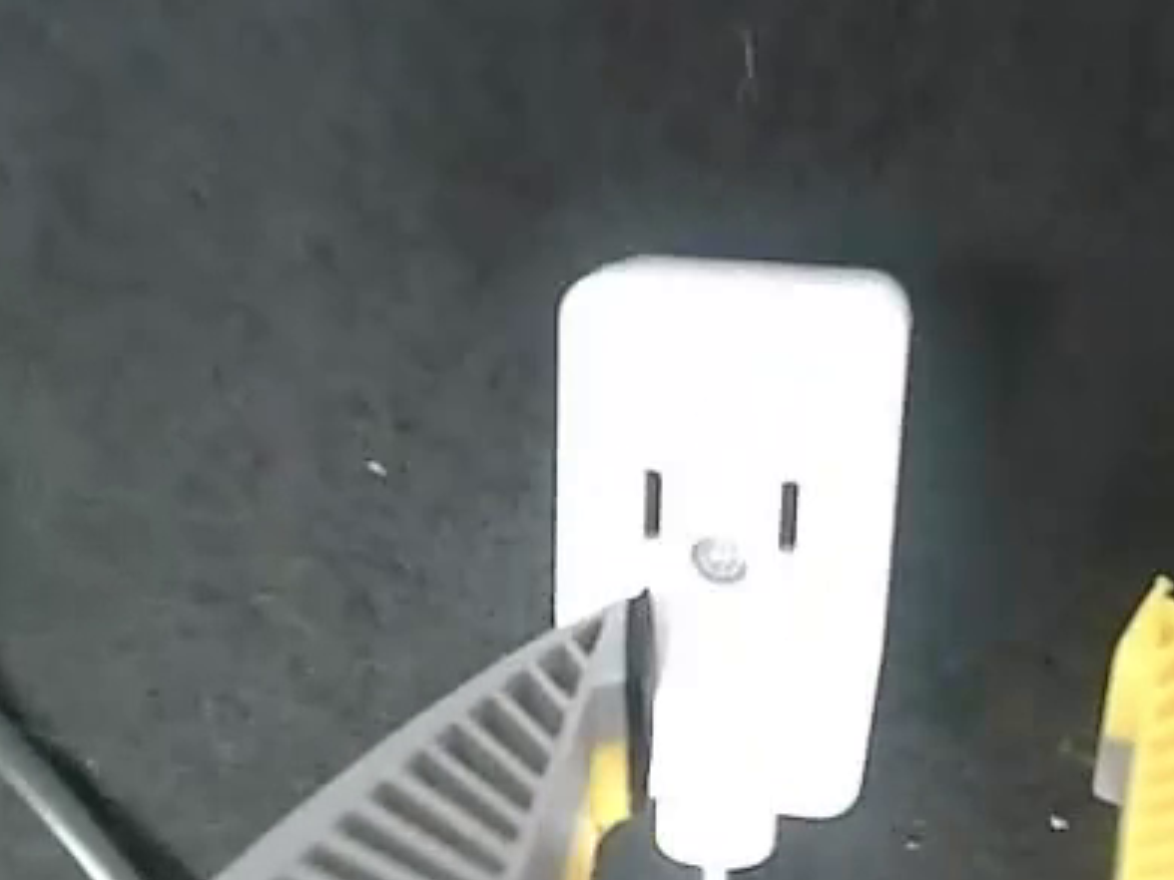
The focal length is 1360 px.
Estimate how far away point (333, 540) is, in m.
0.145
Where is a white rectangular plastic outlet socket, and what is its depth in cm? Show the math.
Position in the image: (732, 522)
Edges: (701, 867), (738, 264)
Span in the image = √((738 - 701)² + (867 - 264)²) = 604 px
Actual span ≈ 5.6 cm
Distance = focal length · actual span / span in the image = 1360 · 5.6 / 604 = 12.6 cm
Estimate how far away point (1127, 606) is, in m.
0.136
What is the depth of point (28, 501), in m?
0.149
